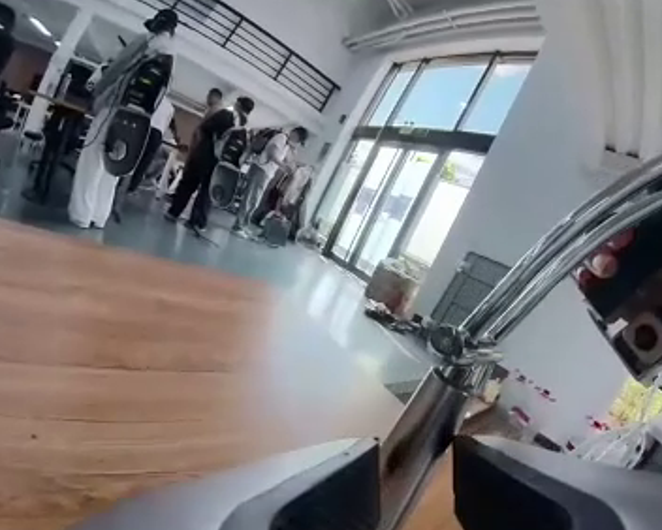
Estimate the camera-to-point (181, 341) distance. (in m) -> Depth: 0.5 m.
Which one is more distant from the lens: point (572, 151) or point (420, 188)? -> That's point (420, 188).
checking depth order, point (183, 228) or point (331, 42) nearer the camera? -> Looks like point (183, 228).
